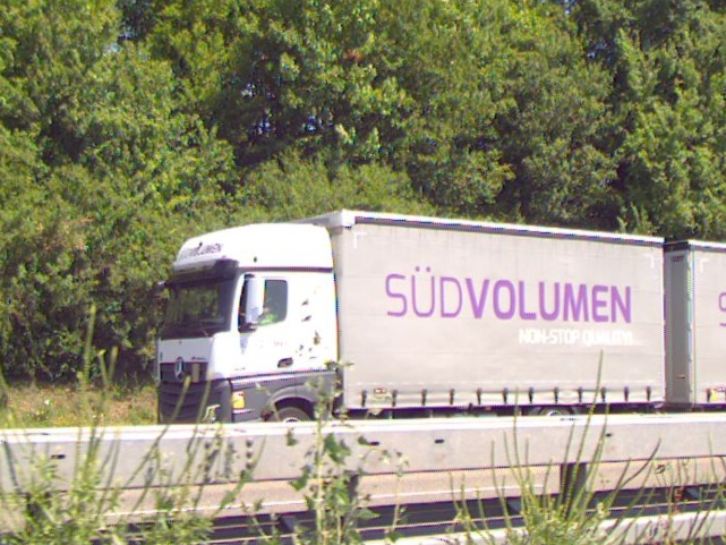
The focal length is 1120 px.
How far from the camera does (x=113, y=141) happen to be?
29798 millimetres

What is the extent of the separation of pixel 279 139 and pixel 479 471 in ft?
96.5

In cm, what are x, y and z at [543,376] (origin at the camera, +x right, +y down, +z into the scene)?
(329, 188, 2103)

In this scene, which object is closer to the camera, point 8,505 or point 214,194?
point 8,505

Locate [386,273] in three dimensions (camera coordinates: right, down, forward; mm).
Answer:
(376, 23, 19133)

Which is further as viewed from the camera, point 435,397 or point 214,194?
point 214,194

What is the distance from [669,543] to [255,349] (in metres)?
14.1

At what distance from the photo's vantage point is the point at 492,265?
20413mm

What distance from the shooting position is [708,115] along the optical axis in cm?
4141

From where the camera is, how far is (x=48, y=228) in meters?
25.3

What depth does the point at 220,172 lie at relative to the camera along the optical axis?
32.9 metres

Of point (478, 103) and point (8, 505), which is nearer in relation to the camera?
point (8, 505)

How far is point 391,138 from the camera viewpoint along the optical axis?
34.1 m

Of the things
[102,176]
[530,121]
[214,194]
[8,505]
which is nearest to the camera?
[8,505]

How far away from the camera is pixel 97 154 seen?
96.1 ft

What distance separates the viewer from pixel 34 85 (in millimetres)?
29717

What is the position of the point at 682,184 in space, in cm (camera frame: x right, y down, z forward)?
(1026, -270, 3746)

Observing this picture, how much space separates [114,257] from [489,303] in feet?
38.6

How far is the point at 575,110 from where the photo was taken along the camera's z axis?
38.3 metres

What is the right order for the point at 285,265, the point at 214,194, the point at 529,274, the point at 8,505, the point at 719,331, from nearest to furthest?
the point at 8,505 < the point at 285,265 < the point at 529,274 < the point at 719,331 < the point at 214,194

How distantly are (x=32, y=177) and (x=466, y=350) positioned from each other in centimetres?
1473

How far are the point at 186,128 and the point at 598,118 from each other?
1495 cm

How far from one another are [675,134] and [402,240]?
21070mm
